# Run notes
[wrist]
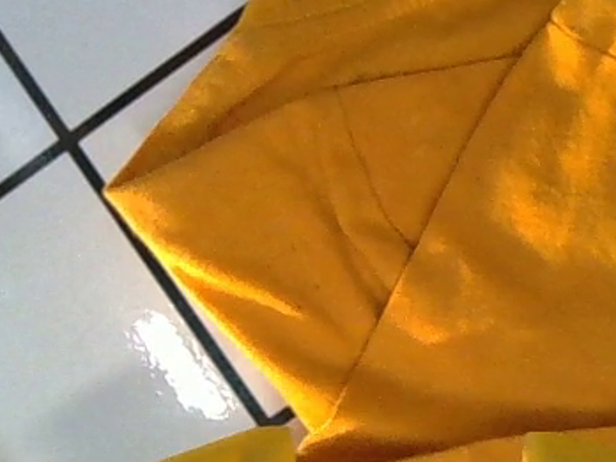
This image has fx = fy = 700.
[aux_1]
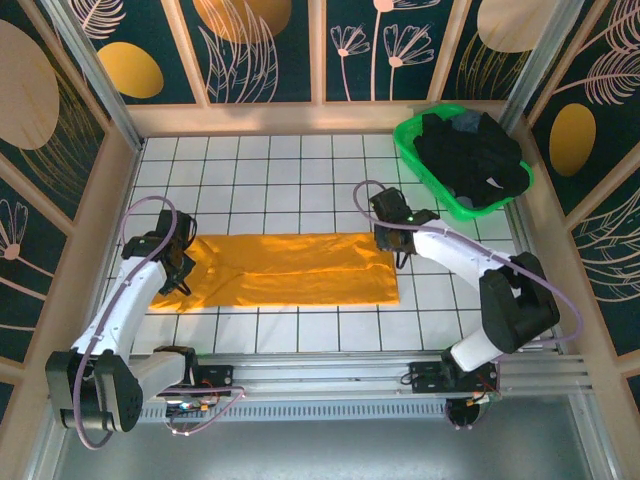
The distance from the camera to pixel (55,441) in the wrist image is 21.4 centimetres.
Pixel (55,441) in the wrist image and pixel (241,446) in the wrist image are 14.7 centimetres apart.
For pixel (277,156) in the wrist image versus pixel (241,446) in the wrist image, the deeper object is pixel (277,156) in the wrist image.
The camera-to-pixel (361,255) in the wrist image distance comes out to 18.6 centimetres.
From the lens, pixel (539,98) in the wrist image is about 18.1 centimetres away.
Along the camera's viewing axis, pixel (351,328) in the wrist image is 18.5 centimetres out.
